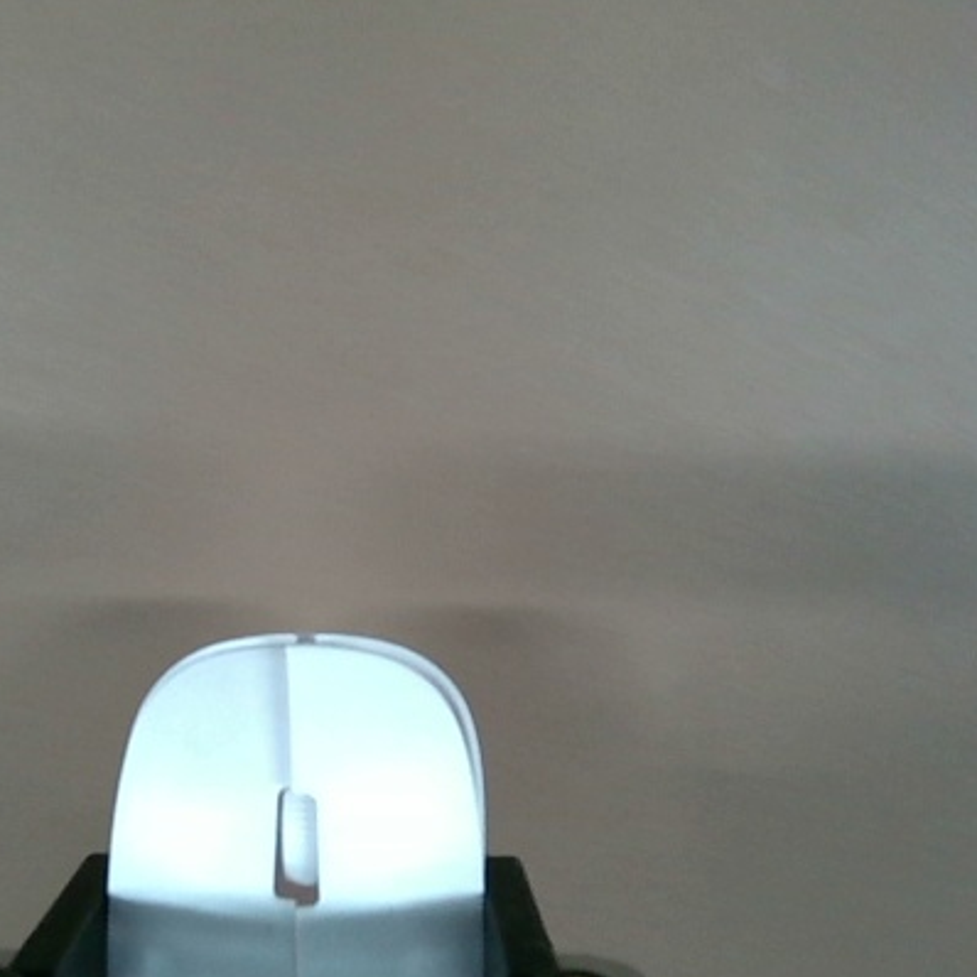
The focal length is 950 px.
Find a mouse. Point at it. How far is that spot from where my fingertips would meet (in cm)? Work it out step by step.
Where the fingertips would meet: at (301, 937), depth ≈ 16.4 cm
Mouse: at (295, 843), depth ≈ 13.6 cm
Ahead = object depth − fingertip depth = 13.6 − 16.4 = -2.8 cm
Right of the fingertips ≈ 0.1 cm
Down from the fingertips ≈ -2.4 cm
Straight-line distance = √(ahead² + right² + down²) = √((-2.8)² + 0.1² + (-2.4)²) = 3.7 cm
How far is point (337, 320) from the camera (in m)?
0.199
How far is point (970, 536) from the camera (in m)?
0.207
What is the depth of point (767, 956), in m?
0.223
